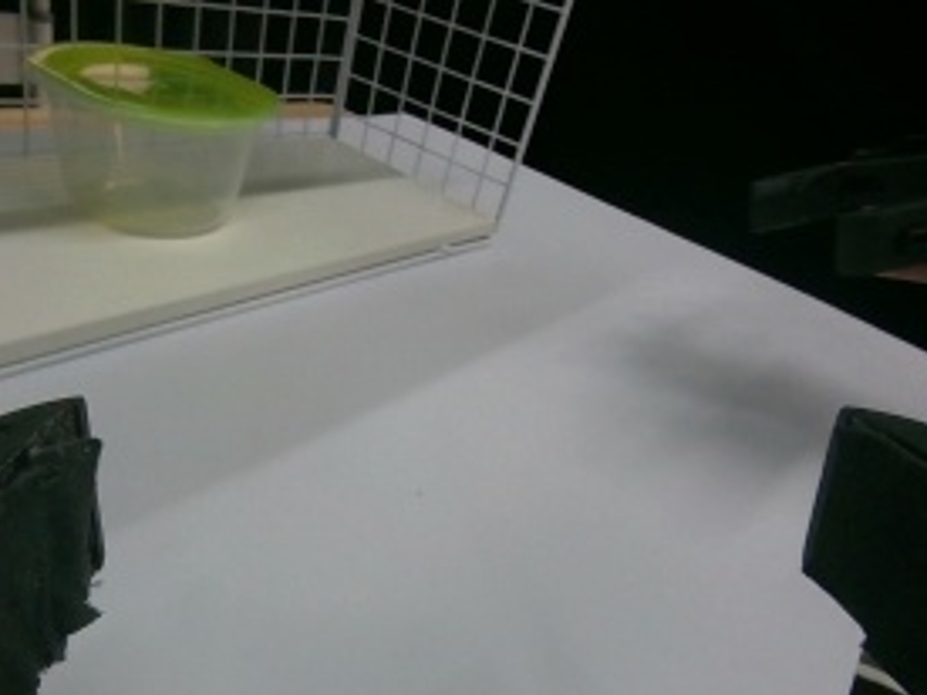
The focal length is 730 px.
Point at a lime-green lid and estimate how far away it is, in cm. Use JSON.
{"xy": [197, 89], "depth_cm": 36.7}
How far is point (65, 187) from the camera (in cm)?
33.9
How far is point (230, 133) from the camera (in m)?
0.315
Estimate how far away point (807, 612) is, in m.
0.254
